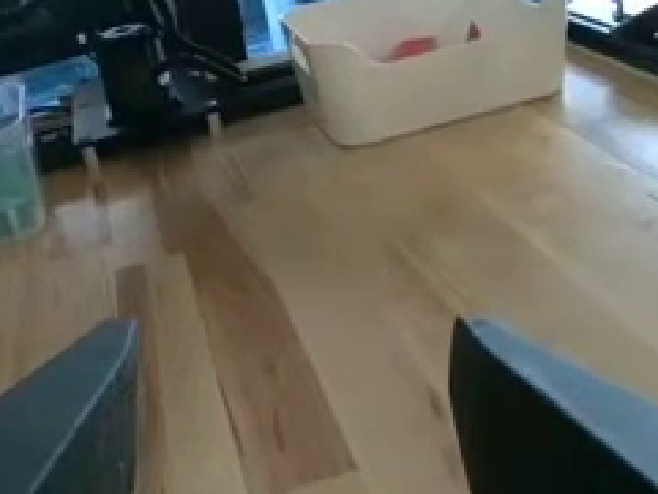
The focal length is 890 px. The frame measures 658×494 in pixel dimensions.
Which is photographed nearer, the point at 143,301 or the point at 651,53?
the point at 143,301

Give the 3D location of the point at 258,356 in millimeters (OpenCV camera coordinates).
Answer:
(-35, 53, 432)

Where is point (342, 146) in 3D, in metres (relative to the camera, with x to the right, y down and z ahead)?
(0.008, -0.075, 0.659)

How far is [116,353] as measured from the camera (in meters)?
0.09

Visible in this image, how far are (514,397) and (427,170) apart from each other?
1.673ft

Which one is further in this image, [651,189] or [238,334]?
[651,189]

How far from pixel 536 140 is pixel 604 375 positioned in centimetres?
25.9

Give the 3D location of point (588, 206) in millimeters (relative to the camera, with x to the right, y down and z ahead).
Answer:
(143, -24, 516)

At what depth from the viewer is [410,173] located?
594 millimetres

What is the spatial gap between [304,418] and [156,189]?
30.6 centimetres

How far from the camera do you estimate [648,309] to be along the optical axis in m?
0.42

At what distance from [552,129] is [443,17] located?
0.20 meters

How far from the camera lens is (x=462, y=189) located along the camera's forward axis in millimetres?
560

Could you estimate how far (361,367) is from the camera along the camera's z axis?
413mm

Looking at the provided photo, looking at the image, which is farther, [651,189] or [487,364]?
[651,189]

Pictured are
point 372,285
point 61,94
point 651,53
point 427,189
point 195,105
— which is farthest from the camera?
point 61,94

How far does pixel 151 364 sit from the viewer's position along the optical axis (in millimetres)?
440

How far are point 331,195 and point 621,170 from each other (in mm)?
175

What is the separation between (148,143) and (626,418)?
687 mm

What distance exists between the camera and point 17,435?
7.2 cm

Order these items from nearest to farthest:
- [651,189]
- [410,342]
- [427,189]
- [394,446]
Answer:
[394,446]
[410,342]
[651,189]
[427,189]

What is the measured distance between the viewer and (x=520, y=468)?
9.0 cm

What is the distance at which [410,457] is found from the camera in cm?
35.5
